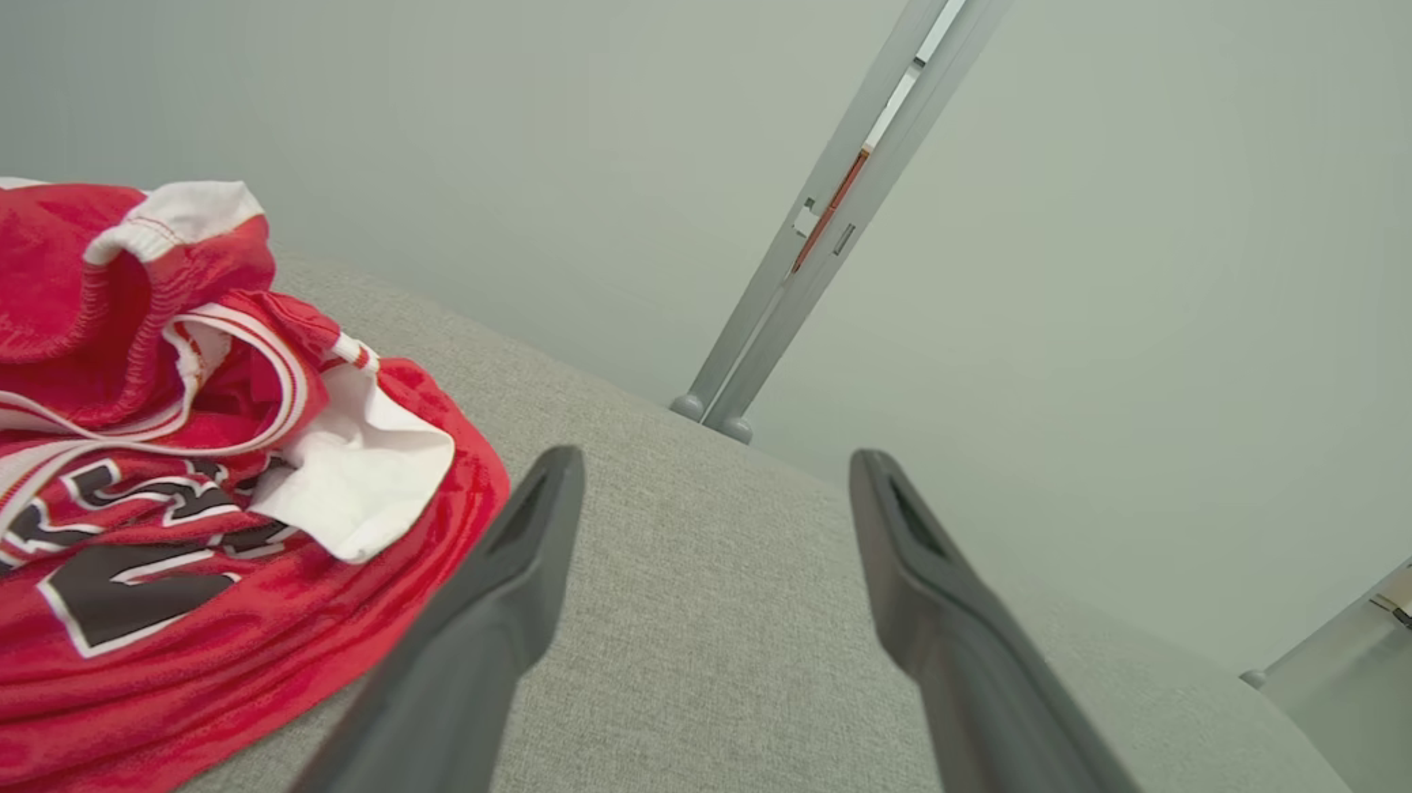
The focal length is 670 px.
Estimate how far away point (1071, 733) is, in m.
0.06
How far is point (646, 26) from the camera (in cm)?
60.6
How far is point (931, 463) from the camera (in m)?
0.83
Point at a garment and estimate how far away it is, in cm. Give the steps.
Pixel: (167, 498)
Edge pixels: (166, 187), (166, 790)
Size in the image = 790 − 187 = 603 px
Real size ≈ 17.4 cm
Depth = focal length × real size ÷ size in the image = 670 × 17.4 ÷ 603 = 19.3 cm
